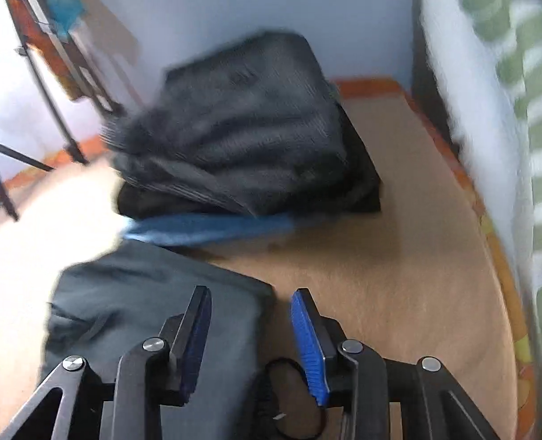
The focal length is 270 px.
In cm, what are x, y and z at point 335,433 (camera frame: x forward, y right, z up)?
(13.3, 4.4, -13.3)

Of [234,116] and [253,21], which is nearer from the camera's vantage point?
[234,116]

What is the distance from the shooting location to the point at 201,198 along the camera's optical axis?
0.586ft

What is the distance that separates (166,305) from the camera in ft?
0.604

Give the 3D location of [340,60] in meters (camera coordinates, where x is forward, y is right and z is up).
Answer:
(0.339, 0.103, 0.223)

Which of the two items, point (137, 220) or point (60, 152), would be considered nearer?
point (137, 220)

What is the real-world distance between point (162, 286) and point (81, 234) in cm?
14.9

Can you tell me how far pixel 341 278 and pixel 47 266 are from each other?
311 mm

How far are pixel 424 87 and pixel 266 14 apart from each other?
0.785ft

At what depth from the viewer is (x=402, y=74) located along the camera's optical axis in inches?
13.62

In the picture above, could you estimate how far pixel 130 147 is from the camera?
17.4 cm

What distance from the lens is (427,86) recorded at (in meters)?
0.312

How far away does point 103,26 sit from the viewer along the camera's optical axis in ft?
0.854

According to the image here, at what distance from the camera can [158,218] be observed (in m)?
0.202

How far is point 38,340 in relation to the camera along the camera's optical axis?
19.2 centimetres

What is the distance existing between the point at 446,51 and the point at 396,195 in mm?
206

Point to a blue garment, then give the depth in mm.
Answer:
[199,226], 203 mm

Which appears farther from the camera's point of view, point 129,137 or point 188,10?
point 188,10
